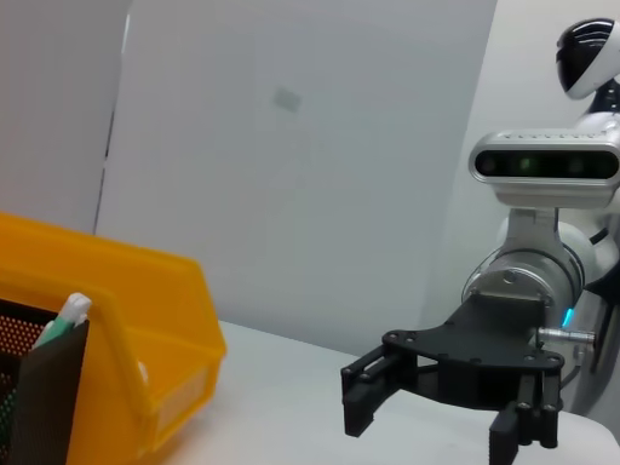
Query: Say which is nearer to the lens: pixel (405, 214) or pixel (512, 120).
Result: Pixel (405, 214)
Query: So how far away from us is pixel (26, 211) in this picture?
Result: 72.4 cm
Query: Depth of pixel (382, 171) from the viewer?
Result: 84.0 cm
Query: Quick one: depth of pixel (104, 158)?
Result: 86.5 cm
Query: Which is more close to camera, pixel (116, 332) or pixel (547, 93)?
Result: Pixel (116, 332)
